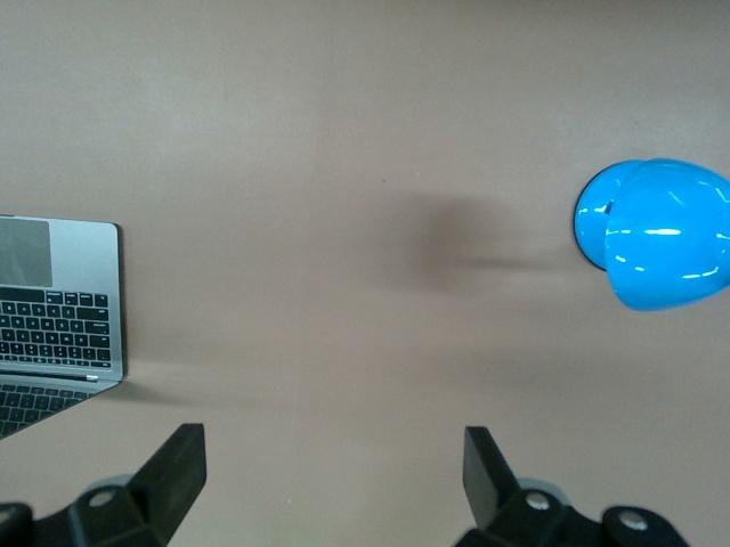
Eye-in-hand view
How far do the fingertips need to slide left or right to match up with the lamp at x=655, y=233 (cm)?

21.3 cm to the right

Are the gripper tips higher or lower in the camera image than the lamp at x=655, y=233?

lower

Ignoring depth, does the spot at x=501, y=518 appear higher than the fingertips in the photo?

no

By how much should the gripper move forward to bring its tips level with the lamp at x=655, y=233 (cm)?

15.0 cm

